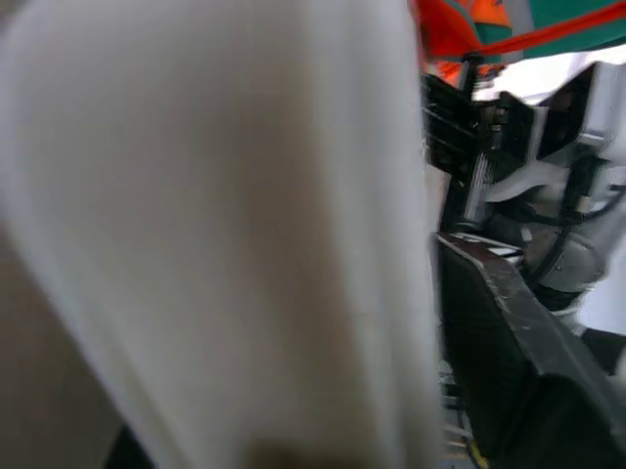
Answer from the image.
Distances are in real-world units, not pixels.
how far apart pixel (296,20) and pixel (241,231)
0.037 m
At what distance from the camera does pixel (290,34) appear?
0.064 m
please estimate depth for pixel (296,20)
0.065 m
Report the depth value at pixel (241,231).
0.063 m
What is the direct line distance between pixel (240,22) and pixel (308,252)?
0.041 m
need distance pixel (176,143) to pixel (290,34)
0.027 m
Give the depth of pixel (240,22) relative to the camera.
0.066 m
